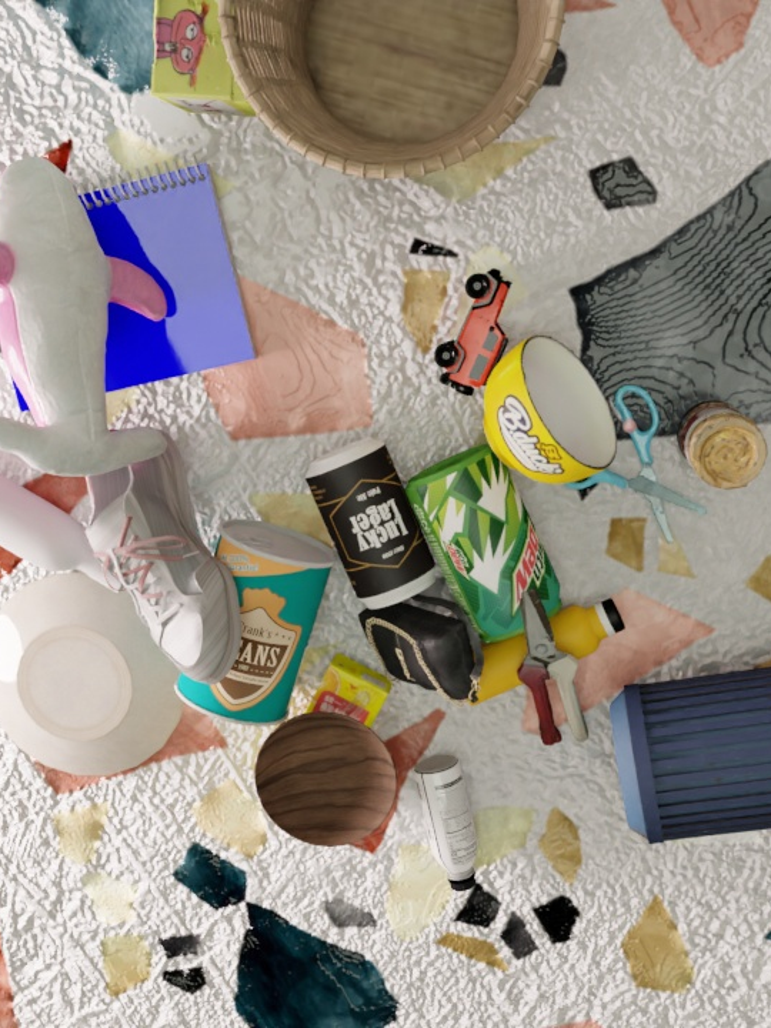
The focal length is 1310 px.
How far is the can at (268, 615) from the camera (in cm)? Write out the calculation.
Endpoints: (284, 528), (230, 719)
Real size ≈ 16.5 cm
Size in pixels = √((284 - 230)² + (719 - 528)²) = 198 px
Depth = focal length × real size / size in pixels = 1310 × 16.5 / 198 = 109.2 cm
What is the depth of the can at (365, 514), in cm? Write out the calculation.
Endpoints: (339, 449), (406, 601)
Real size ≈ 13.6 cm
Size in pixels = √((406 - 339)² + (601 - 449)²) = 166 px
Depth = focal length × real size / size in pixels = 1310 × 13.6 / 166 = 107.3 cm
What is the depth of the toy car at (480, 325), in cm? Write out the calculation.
Endpoints: (499, 270), (447, 385)
Real size ≈ 10.1 cm
Size in pixels = √((499 - 447)² + (385 - 270)²) = 126 px
Depth = focal length × real size / size in pixels = 1310 × 10.1 / 126 = 105.0 cm
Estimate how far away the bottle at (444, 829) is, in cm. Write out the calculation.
Endpoints: (435, 754), (469, 889)
Real size ≈ 12.0 cm
Size in pixels = √((469 - 435)² + (889 - 754)²) = 139 px
Depth = focal length × real size / size in pixels = 1310 × 12.0 / 139 = 113.1 cm
